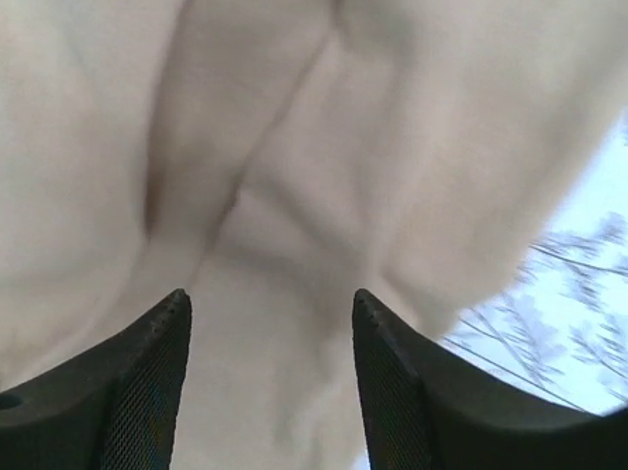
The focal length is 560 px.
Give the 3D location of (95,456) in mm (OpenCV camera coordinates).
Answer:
(-28, 29, 70)

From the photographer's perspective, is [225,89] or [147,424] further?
[225,89]

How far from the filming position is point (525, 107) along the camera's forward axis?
17.0 cm

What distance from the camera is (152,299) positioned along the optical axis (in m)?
0.201

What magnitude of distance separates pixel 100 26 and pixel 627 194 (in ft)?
0.565

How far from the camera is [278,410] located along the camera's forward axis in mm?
216

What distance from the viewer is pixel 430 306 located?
0.644ft

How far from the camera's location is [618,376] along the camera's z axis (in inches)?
8.14

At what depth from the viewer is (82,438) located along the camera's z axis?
6.5 centimetres

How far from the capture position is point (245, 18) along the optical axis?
16.1cm

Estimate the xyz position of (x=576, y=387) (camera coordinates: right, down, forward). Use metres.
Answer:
(0.096, 0.056, 0.209)

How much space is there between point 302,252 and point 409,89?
0.063 metres

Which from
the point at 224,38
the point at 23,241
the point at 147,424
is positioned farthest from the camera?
the point at 23,241

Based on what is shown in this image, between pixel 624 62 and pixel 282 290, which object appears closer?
pixel 624 62

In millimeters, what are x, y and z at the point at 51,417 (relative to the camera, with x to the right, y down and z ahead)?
(-32, 22, 64)

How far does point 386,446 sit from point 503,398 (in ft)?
0.103

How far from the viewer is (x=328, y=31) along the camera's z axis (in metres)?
0.163

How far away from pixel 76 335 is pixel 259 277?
0.077 metres

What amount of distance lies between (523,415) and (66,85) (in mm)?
160

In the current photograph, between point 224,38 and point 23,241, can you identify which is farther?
point 23,241

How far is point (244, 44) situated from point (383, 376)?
4.24 inches

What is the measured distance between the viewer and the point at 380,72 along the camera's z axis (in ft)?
0.546

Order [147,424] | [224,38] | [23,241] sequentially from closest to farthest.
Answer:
[147,424] < [224,38] < [23,241]
